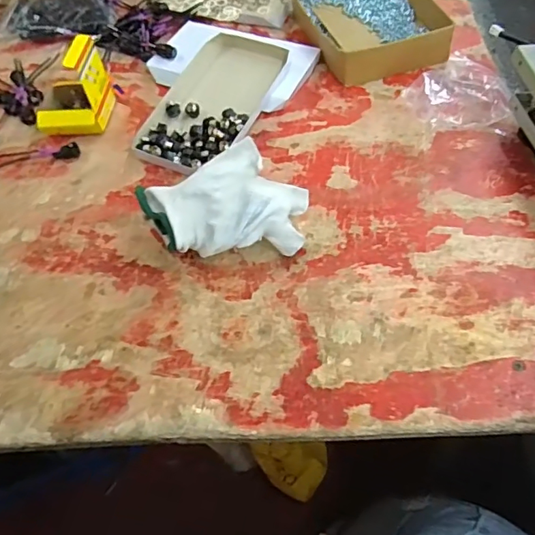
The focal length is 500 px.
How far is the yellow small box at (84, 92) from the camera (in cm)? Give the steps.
Opposite edges: (91, 36), (45, 134)
True size ≈ 10.4 cm
Size in pixels = √((91 − 45)² + (134 − 36)²) = 108 px
Depth = focal length × true size / size in pixels = 500 × 10.4 / 108 = 48.1 cm
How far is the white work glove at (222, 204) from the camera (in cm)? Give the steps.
Opposite edges: (136, 194), (309, 194)
True size ≈ 13.8 cm
Size in pixels = 309 − 136 = 173 px
Depth = focal length × true size / size in pixels = 500 × 13.8 / 173 = 39.9 cm
